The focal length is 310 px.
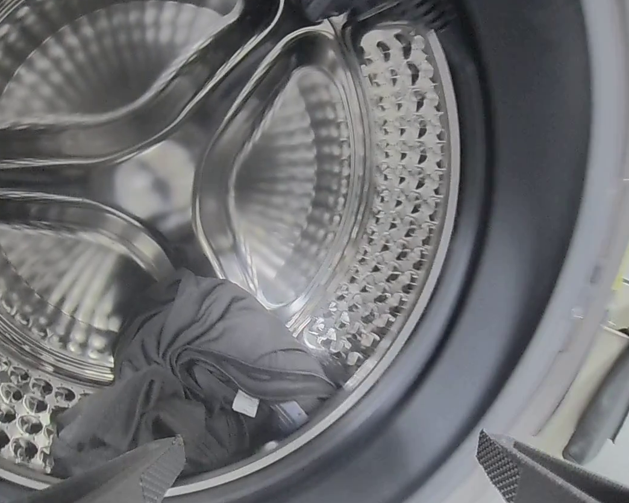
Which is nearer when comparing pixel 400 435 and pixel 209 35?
pixel 400 435

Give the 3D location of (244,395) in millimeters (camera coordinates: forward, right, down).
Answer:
(261, -64, 129)

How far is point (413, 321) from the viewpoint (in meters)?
0.187

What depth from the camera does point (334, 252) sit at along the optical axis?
403 mm

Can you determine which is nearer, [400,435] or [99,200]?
[400,435]

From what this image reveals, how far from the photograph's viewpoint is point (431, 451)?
0.446ft

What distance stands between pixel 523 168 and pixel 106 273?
0.366 meters

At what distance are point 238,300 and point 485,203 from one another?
248 mm

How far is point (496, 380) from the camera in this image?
0.130 metres

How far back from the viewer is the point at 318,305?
0.397 m

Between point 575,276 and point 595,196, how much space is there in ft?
0.121

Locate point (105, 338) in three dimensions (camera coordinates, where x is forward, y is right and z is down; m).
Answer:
(0.311, -0.242, 0.096)

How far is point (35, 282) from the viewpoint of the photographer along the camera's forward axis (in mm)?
265

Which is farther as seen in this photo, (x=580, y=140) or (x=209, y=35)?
(x=209, y=35)

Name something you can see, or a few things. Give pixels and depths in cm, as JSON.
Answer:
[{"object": "drum", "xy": [109, 61], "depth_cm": 24.1}]

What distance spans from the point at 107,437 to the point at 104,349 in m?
0.219

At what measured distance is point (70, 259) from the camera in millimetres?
277

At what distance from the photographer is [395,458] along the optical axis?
147 millimetres
